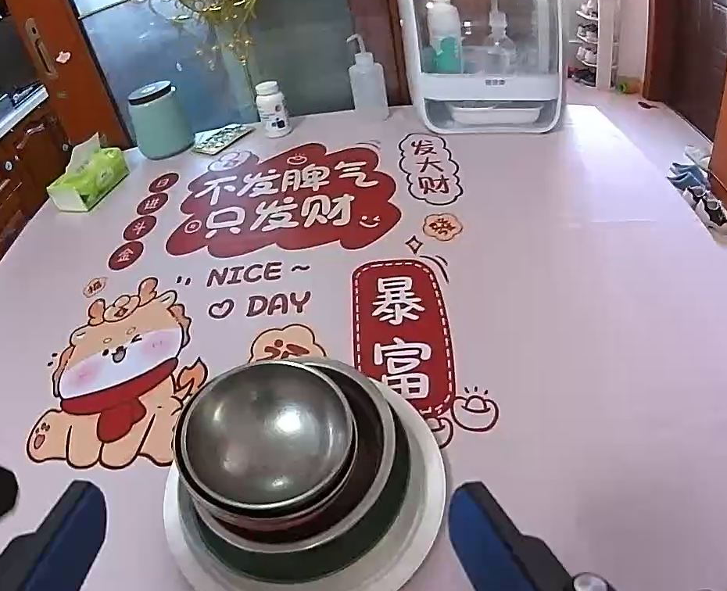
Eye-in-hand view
| the pink printed tabletop near column 626, row 363 z-depth | 426 mm. |
| distance camera to the surface at column 273, row 181 | 720 mm. |
| 3D dist the surface at column 381, row 10 to the pink printed tabletop near column 626, row 363 | 736 mm. |
| est. distance the surface at column 273, row 181 to the surface at column 68, row 288 | 350 mm. |
| Euclidean distance the surface at column 444, row 75 to the surface at column 651, row 278 | 423 mm. |
